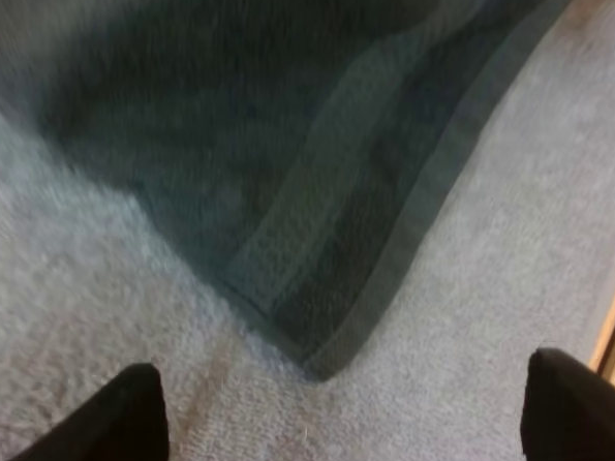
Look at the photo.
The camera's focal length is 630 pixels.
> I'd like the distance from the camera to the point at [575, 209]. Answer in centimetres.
About 27.7 centimetres.
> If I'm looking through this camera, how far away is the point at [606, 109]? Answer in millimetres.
286 millimetres.
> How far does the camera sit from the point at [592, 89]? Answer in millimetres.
I'd estimate 285 millimetres.
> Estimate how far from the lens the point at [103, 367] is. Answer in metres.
Close to 0.221 metres.
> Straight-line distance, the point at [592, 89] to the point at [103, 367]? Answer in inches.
It comes to 9.3 inches.
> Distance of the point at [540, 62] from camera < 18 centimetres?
Nope.
